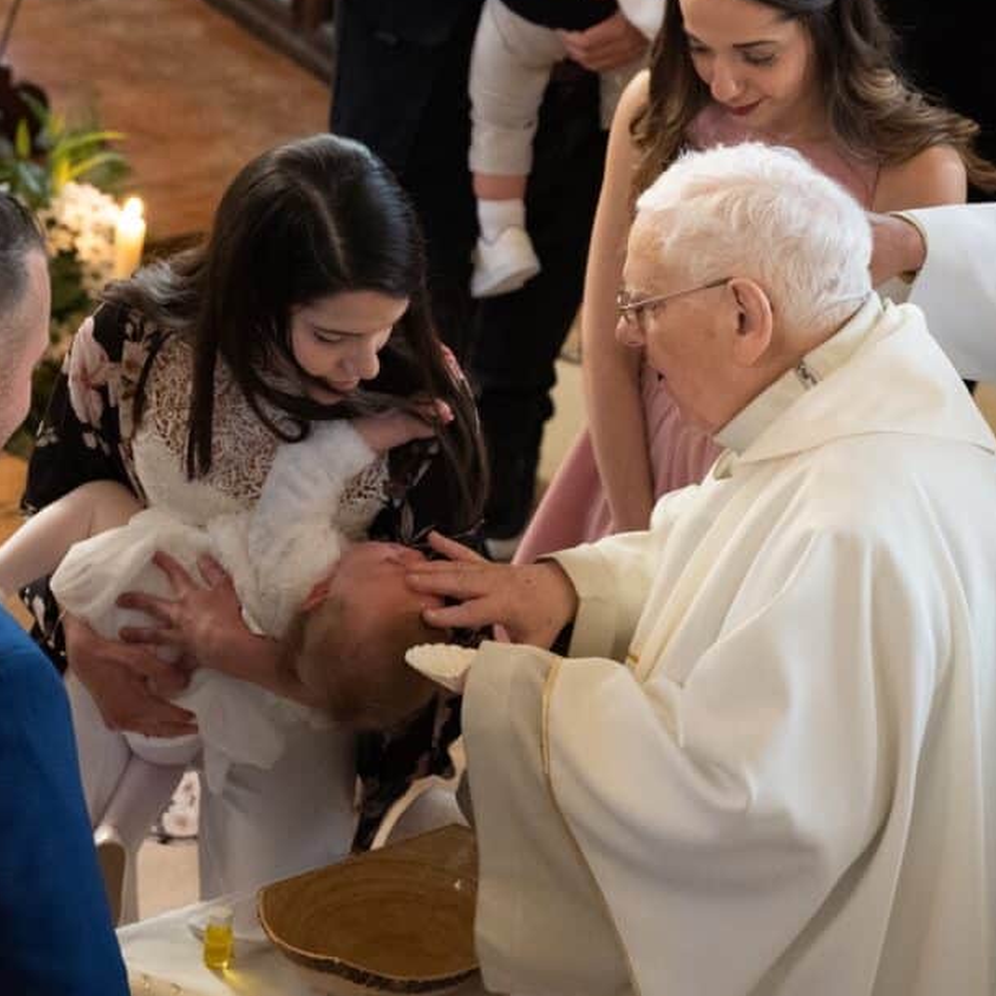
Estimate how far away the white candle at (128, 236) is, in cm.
498.8
